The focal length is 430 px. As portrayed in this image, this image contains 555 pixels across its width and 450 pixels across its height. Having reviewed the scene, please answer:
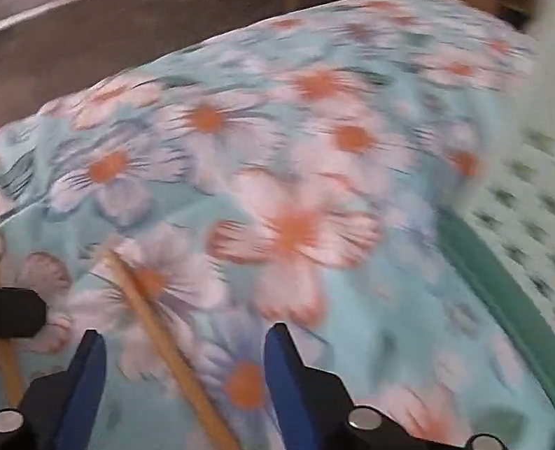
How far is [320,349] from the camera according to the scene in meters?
0.16

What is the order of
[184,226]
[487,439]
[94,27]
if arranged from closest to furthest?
[487,439] → [184,226] → [94,27]

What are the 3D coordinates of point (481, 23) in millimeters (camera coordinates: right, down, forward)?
(205, -188, 348)

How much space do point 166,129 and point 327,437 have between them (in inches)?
6.99

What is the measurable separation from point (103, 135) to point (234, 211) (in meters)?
0.09

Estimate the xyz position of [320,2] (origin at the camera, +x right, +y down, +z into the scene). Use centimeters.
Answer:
(20.0, -83.2, 147.3)

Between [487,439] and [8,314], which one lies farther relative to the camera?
[8,314]

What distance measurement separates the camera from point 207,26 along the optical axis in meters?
1.28

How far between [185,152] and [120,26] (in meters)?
1.32

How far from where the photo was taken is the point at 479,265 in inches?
7.27

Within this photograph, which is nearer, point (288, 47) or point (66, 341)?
point (66, 341)

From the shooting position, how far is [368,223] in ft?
0.62

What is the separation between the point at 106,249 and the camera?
6.87 inches

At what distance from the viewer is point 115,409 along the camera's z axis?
0.450 ft

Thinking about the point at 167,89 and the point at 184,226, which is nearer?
the point at 184,226

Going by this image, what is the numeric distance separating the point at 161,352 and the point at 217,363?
2.1 centimetres

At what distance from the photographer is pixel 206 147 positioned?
0.21 meters

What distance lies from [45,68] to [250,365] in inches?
50.17

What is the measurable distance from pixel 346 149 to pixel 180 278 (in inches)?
4.02

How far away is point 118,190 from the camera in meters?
0.19

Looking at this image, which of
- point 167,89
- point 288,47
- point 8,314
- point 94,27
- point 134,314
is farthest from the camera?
point 94,27

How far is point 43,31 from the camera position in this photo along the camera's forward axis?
1250mm

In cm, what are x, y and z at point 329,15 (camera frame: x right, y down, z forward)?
(5.3, -18.4, 34.8)
